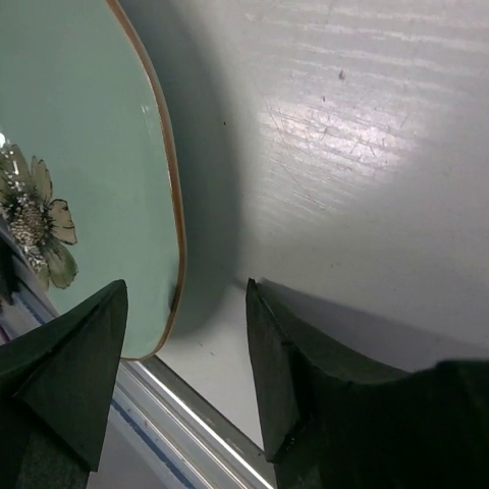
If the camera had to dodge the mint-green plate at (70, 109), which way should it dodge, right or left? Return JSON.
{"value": "right"}

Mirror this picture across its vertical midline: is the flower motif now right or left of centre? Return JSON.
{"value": "right"}

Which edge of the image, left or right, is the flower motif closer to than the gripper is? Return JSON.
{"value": "left"}

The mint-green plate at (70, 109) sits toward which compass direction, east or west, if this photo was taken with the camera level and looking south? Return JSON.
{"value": "east"}

